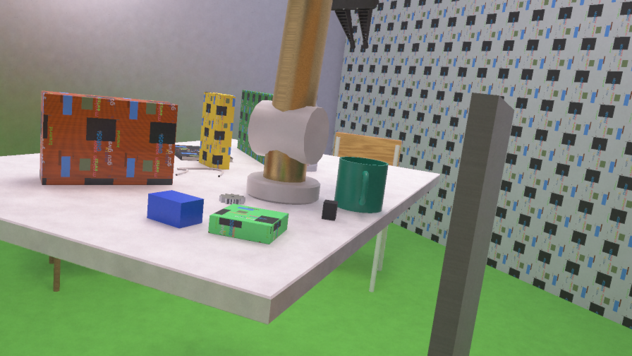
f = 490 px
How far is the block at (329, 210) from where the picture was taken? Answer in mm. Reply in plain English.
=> The scene depth at the block at (329, 210) is 801 mm.
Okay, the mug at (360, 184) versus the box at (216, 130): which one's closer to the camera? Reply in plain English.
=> Of the mug at (360, 184) and the box at (216, 130), the camera is closer to the mug.
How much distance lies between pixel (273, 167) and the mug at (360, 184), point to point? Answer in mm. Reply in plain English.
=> The Euclidean distance from pixel (273, 167) to the mug at (360, 184) measures 162 mm.
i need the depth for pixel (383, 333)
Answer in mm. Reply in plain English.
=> Pixel (383, 333) is at a depth of 2351 mm.
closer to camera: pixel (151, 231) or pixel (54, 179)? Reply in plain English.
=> Measured from the camera, the closer of pixel (151, 231) and pixel (54, 179) is pixel (151, 231).
